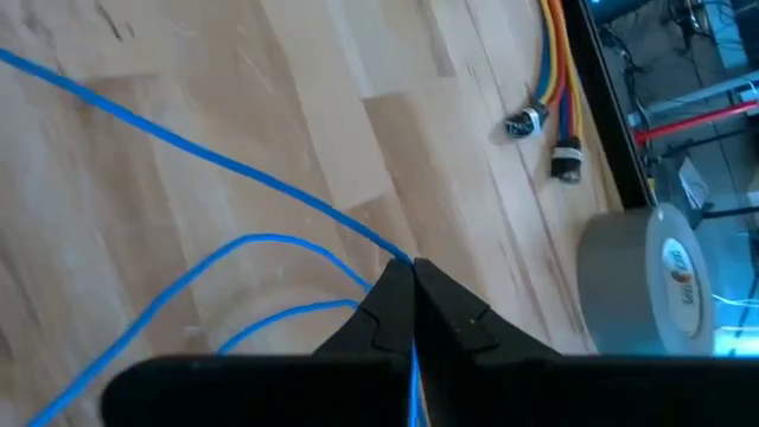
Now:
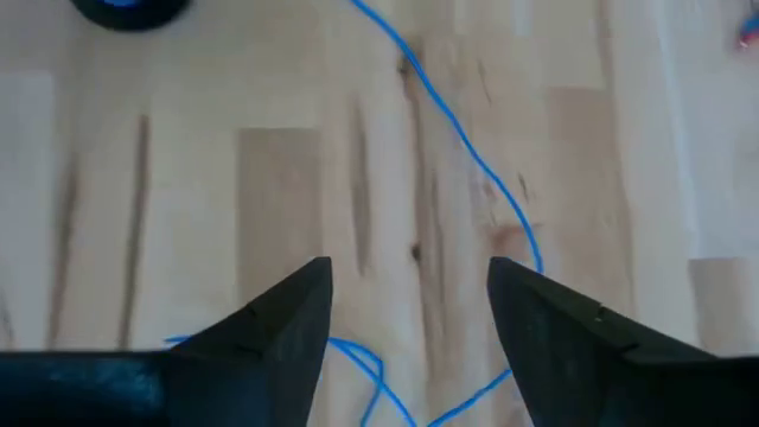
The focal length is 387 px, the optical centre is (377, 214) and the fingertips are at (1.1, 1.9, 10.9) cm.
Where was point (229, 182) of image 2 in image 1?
out of view
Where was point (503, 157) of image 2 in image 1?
out of view
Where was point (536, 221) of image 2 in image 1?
[140, 70]
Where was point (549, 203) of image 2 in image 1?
[160, 41]
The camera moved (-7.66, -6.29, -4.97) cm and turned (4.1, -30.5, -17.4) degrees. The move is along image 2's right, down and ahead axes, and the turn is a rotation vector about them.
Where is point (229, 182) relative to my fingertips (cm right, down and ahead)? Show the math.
Match in image 1: out of view, so can't triangulate
Depth by eye ≈ 19.7 cm
Right of the camera = (x - centre x) · depth / focal length = (229 - 377) · 19.7 / 387 = -7.5 cm
Down from the camera = (y - centre y) · depth / focal length = (182 - 214) · 19.7 / 387 = -1.6 cm
Offset = (right, down, depth) - fingertips = (-7.5, -1.6, 19.7) - (1.1, 1.9, 10.9) = (-8.6, -3.5, 8.8) cm
Between the fingers? no
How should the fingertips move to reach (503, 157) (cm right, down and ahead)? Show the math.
Match in image 1: out of view, so can't triangulate
Depth by eye ≈ 22.1 cm
Right of the camera = (x - centre x) · depth / focal length = (503 - 377) · 22.1 / 387 = 7.2 cm
Down from the camera = (y - centre y) · depth / focal length = (157 - 214) · 22.1 / 387 = -3.3 cm
Offset = (right, down, depth) - fingertips = (7.2, -3.3, 22.1) - (1.1, 1.9, 10.9) = (6.1, -5.2, 11.2) cm
Between the fingers? no
